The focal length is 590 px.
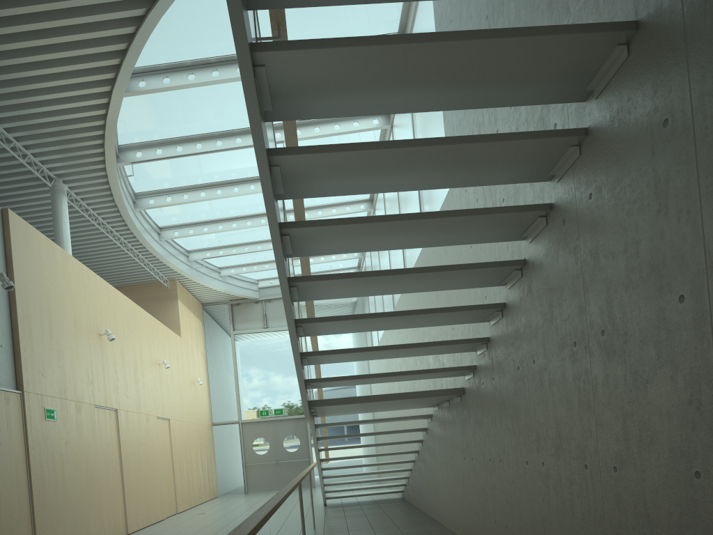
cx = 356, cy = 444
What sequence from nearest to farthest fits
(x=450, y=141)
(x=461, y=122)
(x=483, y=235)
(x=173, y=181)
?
(x=450, y=141) < (x=483, y=235) < (x=461, y=122) < (x=173, y=181)

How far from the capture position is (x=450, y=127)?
5382 mm

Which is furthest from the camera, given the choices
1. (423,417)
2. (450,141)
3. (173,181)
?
(173,181)

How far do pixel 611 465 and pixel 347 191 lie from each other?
6.46 feet

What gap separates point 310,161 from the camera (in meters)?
2.82

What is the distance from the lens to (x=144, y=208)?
10.6 metres

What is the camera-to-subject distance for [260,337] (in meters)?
17.4

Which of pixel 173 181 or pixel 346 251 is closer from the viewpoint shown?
pixel 346 251

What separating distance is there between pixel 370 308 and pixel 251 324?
158 inches

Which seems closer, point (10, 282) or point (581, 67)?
point (581, 67)

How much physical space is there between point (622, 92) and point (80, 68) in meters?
6.00

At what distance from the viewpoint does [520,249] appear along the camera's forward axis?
12.6 feet

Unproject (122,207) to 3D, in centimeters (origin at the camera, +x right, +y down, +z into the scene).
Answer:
(-381, -387, 965)

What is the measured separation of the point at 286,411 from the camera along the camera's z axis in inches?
684

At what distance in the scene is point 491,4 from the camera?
3.97 m

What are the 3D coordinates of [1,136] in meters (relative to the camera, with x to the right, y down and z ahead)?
(-4.22, -3.66, 7.04)

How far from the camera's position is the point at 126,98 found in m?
7.64

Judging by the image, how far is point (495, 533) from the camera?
16.6ft

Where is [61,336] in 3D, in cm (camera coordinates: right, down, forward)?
(-385, -141, 771)

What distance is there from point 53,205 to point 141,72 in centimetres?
237

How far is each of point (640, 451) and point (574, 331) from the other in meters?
0.85

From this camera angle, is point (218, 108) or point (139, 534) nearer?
point (218, 108)

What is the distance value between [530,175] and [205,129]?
711 cm
